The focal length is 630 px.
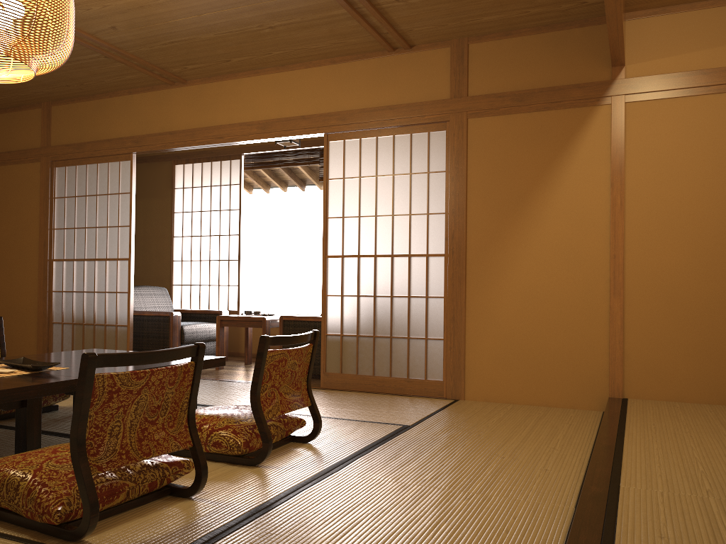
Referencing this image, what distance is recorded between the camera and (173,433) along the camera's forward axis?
211 centimetres

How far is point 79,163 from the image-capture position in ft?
19.1

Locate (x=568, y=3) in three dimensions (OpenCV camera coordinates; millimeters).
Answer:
(1244, -1706, 3809)

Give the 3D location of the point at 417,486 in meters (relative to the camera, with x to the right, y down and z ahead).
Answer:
(0.21, 0.76, 2.37)

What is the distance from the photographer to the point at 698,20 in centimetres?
377

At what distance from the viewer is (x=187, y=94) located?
5.30 metres

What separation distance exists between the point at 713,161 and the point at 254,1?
2.92m

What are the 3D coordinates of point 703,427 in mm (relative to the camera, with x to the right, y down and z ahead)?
(1658, 696, 3060)

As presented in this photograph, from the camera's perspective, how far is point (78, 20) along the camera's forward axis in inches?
163

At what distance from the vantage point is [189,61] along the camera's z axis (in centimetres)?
487

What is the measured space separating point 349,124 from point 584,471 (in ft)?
9.99

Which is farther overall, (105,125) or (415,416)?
(105,125)

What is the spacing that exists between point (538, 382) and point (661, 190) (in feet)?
4.63

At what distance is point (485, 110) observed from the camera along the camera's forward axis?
428 cm

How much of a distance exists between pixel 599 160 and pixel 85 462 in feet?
11.2

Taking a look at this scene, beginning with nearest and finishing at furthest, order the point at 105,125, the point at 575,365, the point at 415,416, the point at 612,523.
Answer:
the point at 612,523, the point at 415,416, the point at 575,365, the point at 105,125

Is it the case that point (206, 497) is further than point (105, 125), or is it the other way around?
point (105, 125)

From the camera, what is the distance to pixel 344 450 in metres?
2.90

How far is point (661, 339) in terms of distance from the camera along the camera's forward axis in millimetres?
3826

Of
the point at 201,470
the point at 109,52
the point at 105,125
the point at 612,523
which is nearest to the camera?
the point at 612,523

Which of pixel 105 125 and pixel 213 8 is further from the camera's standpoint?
pixel 105 125

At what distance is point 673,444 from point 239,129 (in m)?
3.85

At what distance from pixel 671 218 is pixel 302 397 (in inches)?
98.7
